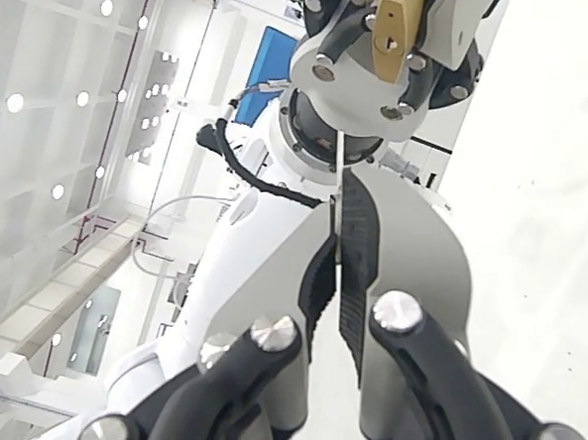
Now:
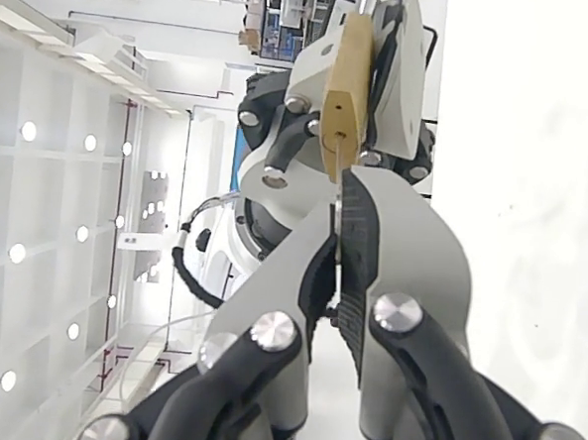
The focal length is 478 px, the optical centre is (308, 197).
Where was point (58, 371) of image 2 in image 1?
[35, 227]
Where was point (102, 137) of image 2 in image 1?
[120, 4]
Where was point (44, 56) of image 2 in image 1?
out of view
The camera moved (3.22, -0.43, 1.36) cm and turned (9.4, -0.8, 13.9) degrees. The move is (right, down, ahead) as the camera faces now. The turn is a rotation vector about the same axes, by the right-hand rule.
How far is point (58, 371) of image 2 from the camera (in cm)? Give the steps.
Match in image 1: (35, 227)
Lens distortion: too large to triangulate
Depth ≈ 514.5 cm
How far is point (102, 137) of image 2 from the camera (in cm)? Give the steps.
Match in image 1: (120, 4)
Lens distortion: small
Without the rotation = (120, 4) rotated by (-9.4, 0.8, -13.9) degrees = (106, 137)
Parallax in x = 106 - 102 = 4 px, too small to triangulate
Depth ≈ 595.0 cm
